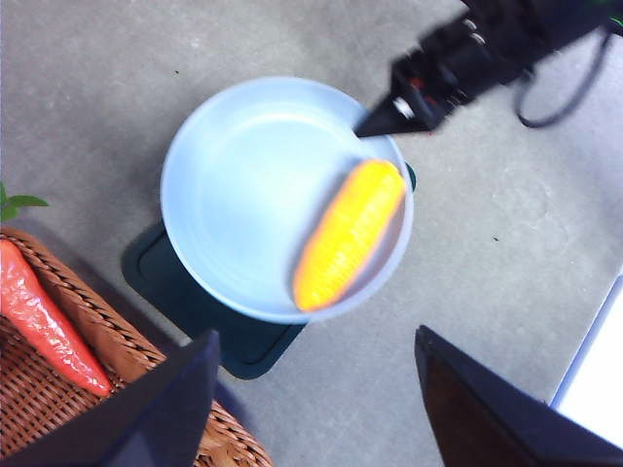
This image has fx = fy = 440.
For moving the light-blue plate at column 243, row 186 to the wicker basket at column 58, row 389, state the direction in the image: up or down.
Down
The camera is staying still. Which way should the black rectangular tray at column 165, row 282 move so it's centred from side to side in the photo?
Right
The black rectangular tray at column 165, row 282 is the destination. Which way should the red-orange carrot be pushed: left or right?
Right
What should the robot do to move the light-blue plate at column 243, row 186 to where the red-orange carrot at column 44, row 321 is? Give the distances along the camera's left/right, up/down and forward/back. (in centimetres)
Left: 13.5 cm, then down: 10.8 cm, then back: 7.2 cm
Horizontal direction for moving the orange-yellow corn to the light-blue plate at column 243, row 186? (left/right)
Left
